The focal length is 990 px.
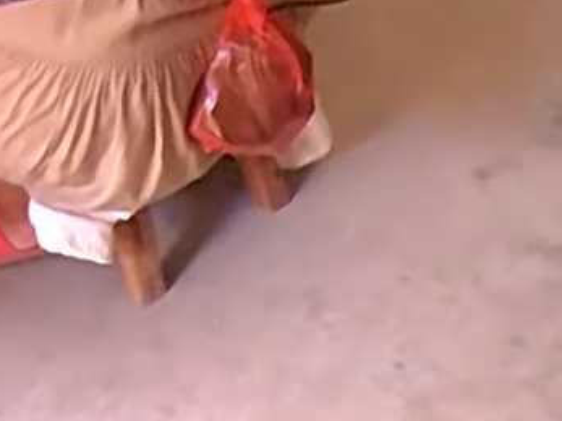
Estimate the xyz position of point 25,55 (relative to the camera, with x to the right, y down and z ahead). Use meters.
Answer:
(-0.271, -0.164, 1.044)

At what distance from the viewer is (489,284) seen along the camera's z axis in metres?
1.43

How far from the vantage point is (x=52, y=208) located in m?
1.24

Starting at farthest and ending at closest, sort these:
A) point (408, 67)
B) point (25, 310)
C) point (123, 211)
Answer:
point (408, 67)
point (25, 310)
point (123, 211)

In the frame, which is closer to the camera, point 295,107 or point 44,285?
point 295,107

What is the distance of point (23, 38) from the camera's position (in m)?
1.04

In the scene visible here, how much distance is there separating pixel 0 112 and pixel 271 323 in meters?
0.51

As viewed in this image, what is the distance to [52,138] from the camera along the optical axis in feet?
3.62

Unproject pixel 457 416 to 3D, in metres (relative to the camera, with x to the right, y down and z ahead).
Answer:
(0.219, 0.256, 1.234)

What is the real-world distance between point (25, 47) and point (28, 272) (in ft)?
1.85

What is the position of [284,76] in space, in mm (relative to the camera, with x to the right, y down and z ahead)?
(3, -146, 1085)

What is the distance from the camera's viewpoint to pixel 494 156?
1608 mm

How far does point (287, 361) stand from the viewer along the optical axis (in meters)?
1.34

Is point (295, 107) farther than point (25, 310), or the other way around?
point (25, 310)

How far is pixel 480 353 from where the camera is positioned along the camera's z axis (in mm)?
1283

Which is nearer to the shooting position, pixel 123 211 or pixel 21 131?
pixel 21 131

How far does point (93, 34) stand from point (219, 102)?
0.16 meters

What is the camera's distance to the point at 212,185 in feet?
5.12

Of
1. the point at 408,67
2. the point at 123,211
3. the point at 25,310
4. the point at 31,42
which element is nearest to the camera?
the point at 31,42

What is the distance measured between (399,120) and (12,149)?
798mm

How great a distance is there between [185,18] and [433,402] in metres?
0.57

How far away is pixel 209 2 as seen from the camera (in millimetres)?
1065

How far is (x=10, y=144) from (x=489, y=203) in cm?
80.9
